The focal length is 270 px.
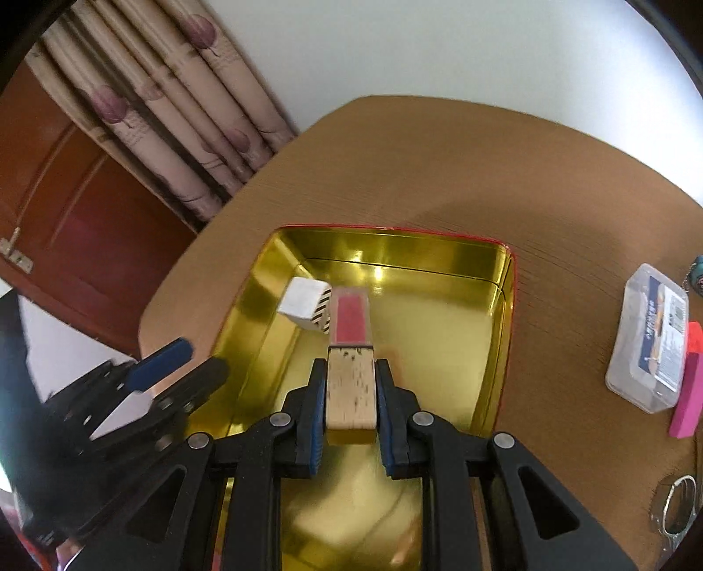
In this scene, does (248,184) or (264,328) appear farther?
(248,184)

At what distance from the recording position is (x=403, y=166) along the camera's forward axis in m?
0.265

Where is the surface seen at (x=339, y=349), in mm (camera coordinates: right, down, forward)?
(-6, 21, 111)

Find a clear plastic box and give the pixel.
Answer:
[652,343]

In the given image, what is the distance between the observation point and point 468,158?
239 mm

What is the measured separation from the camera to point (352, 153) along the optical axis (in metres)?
0.310

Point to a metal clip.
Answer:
(677, 504)

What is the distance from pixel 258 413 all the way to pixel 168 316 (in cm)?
21.2

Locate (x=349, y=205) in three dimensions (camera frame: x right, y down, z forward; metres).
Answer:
(-0.004, -0.093, 0.261)

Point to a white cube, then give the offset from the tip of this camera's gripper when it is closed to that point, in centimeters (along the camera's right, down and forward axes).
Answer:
(305, 302), offset (-3.3, -3.4, 5.0)

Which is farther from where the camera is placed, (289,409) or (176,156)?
(176,156)

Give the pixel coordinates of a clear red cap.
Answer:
(350, 325)

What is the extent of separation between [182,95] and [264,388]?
703 mm

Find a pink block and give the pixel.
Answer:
(685, 395)

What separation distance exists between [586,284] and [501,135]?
0.209 m

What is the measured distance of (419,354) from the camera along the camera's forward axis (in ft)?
0.546

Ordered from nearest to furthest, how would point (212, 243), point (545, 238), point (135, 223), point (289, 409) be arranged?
point (289, 409)
point (545, 238)
point (212, 243)
point (135, 223)

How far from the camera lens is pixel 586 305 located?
13.7 centimetres

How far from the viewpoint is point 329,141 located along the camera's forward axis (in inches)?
13.72

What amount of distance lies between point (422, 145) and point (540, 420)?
0.297 m

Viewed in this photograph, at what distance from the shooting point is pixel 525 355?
0.470 feet

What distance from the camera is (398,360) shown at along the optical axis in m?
0.169
